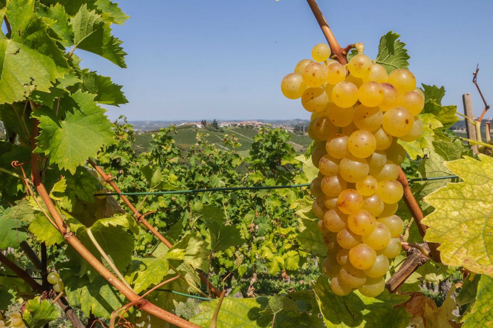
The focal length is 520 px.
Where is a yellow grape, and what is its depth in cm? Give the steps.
Pixel: (314, 99)
Endpoints: (301, 102), (328, 96)
Apparent size = sqrt((328 - 301)**2 + (102 - 96)**2) = 28 px
Physical size ~ 1.8 cm
Depth = focal length * physical size / apparent size = 520 * 1.8 / 28 = 33.4 cm
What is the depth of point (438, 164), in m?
0.453
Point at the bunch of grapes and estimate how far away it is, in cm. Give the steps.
Pixel: (355, 161)
Endpoints: (358, 47), (366, 295)
Apparent size = sqrt((366 - 358)**2 + (295 - 47)**2) = 248 px
Physical size ~ 16.3 cm
Depth = focal length * physical size / apparent size = 520 * 16.3 / 248 = 34.2 cm
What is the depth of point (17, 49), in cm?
42.7
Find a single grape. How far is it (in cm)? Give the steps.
Pixel: (353, 169)
Endpoints: (339, 168), (369, 169)
Apparent size = sqrt((369 - 339)**2 + (169 - 168)**2) = 30 px
Physical size ~ 2.0 cm
Depth = focal length * physical size / apparent size = 520 * 2.0 / 30 = 34.7 cm
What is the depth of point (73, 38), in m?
0.477
